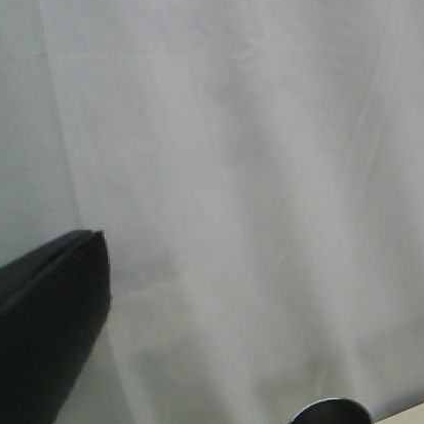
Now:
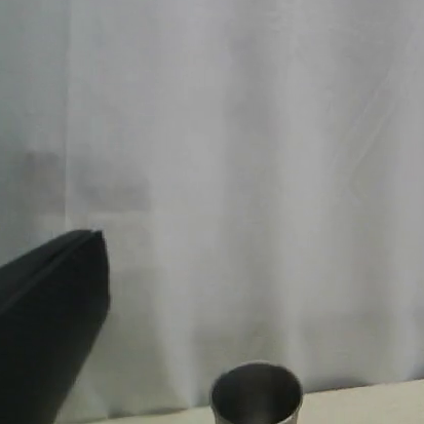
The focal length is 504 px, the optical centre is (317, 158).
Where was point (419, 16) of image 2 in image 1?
[387, 17]
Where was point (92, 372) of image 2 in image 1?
out of view
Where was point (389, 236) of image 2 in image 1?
[420, 237]
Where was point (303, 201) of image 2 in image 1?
[325, 226]
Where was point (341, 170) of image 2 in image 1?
[354, 186]
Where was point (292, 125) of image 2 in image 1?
[293, 156]
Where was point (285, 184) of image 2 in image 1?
[303, 214]
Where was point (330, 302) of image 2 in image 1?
[380, 319]
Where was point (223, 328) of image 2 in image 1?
[281, 372]
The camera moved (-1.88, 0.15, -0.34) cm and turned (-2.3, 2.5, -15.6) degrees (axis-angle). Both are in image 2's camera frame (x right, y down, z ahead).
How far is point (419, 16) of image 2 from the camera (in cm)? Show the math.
Same point in image 1: (387, 17)
Lens distortion: small
With the camera's turn undone = (387, 17) rotated by (2.3, -2.5, 15.6) degrees = (404, 17)
Shift in x = 404 − 419 = -15 px
Pixels from centre = 404 − 317 = 87 px
Depth = (focal length × move right − pixels from centre × move ahead) / shift = (504 × (-1.88) − 87 × (-0.34)) / (-15) = (-947.52 − (-29.58)) / (-15) = -917.94 / (-15) = 61.2 cm
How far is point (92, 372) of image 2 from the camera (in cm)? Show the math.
Same point in image 1: out of view, so can't triangulate
Depth by eye ≈ 60.5 cm
